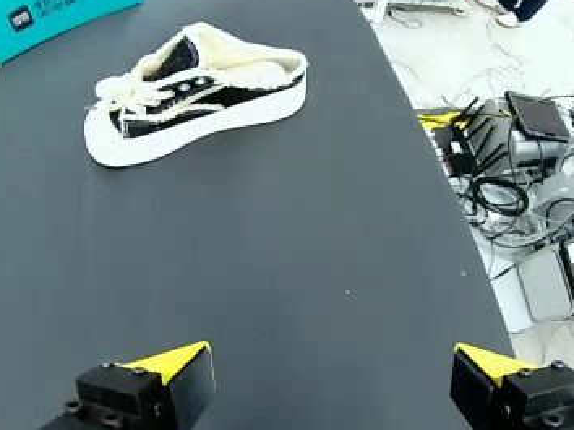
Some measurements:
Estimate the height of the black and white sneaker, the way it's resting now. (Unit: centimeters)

11 centimeters

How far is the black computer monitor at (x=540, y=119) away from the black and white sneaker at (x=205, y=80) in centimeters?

114 centimeters

